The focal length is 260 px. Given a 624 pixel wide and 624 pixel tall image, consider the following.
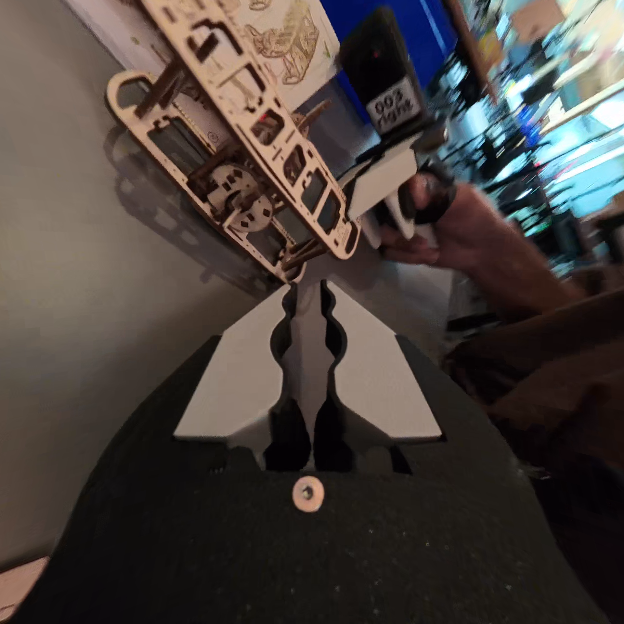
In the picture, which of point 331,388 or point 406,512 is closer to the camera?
point 406,512

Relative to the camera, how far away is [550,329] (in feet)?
0.835

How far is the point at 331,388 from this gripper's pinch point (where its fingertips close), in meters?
0.084

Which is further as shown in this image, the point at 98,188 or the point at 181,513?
the point at 98,188

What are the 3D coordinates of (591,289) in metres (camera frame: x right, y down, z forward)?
(0.301, -0.024, 0.282)

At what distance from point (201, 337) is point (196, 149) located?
11.4 centimetres

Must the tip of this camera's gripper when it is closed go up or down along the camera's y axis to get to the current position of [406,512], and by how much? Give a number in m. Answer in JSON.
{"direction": "down", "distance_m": 0.051}

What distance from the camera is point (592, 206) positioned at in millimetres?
3134

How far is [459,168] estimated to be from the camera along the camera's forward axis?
3463 mm

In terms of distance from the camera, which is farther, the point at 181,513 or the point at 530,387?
the point at 530,387

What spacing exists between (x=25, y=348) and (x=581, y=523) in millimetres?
341

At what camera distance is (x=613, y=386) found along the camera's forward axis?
0.674ft

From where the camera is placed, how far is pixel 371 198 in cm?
15.4

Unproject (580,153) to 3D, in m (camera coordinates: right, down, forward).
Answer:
(3.725, -2.190, 3.626)

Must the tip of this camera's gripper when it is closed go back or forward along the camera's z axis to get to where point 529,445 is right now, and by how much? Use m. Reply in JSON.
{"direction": "forward", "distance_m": 0.079}

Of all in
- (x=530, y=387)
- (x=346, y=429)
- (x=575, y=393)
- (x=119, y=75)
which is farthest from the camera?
(x=530, y=387)

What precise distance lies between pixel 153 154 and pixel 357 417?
0.138 m

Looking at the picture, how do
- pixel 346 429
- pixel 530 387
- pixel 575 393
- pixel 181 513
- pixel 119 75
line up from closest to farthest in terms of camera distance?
pixel 181 513 < pixel 346 429 < pixel 119 75 < pixel 575 393 < pixel 530 387

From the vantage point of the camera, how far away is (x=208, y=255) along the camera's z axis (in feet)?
0.479

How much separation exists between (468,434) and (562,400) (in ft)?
0.804

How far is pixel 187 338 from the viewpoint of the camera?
127 millimetres

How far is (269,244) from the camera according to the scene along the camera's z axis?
178 millimetres

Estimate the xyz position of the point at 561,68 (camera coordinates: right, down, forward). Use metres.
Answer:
(3.403, -3.319, 3.572)

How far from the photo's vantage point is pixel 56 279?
0.101 m

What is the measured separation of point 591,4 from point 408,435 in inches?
247.93

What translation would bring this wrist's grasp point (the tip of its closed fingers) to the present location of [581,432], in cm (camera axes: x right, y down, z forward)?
(21.4, 11.0, 5.5)

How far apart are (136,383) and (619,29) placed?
21.298 feet
